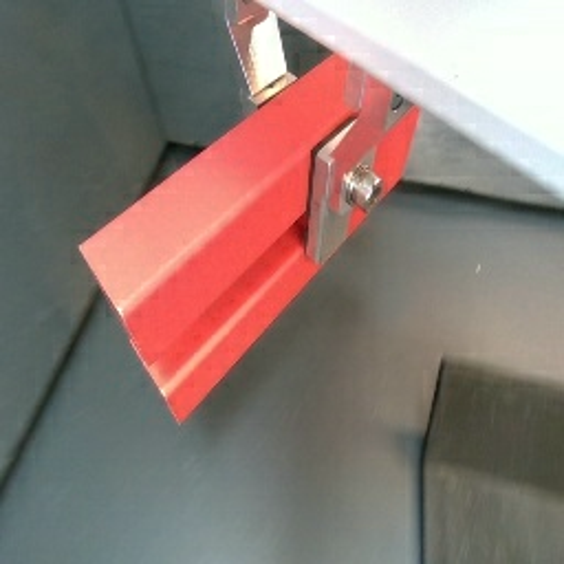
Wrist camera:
Q: Checking: how far is the spot at pixel (426, 437) from my camera right now, in centimetres? A rough figure will do.
A: 17
Q: I want to know how far the spot at pixel (426, 437) is from the spot at pixel (331, 375). Give it in centimetres. A rough figure will do.
A: 5
Q: From the camera's viewpoint, is the spot at pixel (137, 516) closer in than the spot at pixel (331, 375)? Return a boolean.
A: true
Q: between the spot at pixel (316, 538) and the spot at pixel (190, 430) which is further from camera
A: spot at pixel (190, 430)
Q: Report the depth value at the spot at pixel (20, 124). Give it in centimetres. A rough figure will do.
A: 21
Q: For this image, determine the depth of the spot at pixel (225, 294). Give it in centimetres. A rough figure will do.
A: 15
